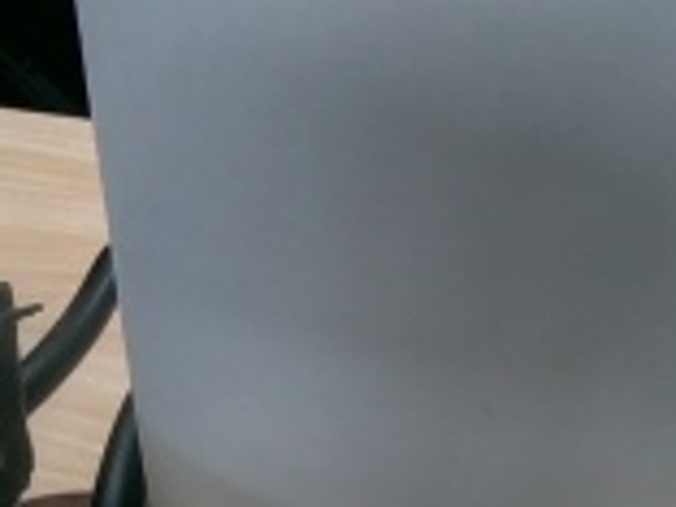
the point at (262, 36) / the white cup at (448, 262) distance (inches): 0.7
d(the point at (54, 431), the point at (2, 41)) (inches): 50.3
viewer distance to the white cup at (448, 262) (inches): 2.2
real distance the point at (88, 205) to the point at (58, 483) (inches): 6.0
